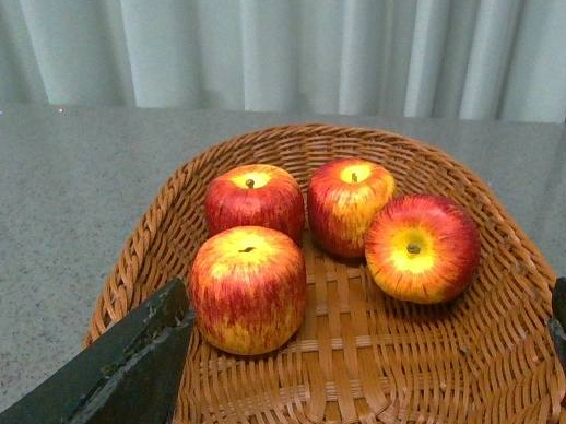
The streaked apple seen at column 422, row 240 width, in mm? approximately 69 mm
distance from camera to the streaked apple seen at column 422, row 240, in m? approximately 0.260 m
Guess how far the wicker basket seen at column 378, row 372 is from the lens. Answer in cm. approximately 25.1 cm
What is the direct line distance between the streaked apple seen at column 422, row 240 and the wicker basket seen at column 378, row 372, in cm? approximately 8.0 cm
